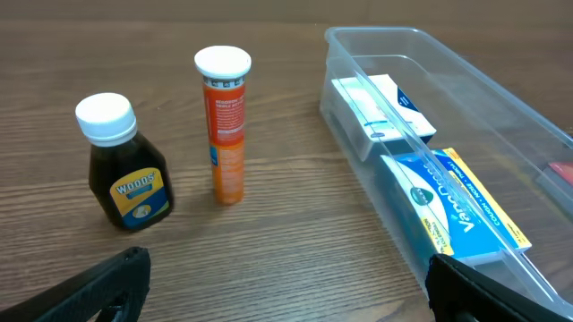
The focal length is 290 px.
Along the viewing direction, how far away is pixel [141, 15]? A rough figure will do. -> Roughly 0.51 m.
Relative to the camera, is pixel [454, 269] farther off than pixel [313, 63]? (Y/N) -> N.
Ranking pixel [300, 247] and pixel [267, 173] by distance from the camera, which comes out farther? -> Pixel [267, 173] is further away.
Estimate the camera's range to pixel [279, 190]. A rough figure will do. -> Depth: 0.28 m.
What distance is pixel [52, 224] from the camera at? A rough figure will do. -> The camera is 0.23 m from pixel [52, 224].
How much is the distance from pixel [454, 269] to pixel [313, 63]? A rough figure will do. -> Around 0.43 m, point to point.
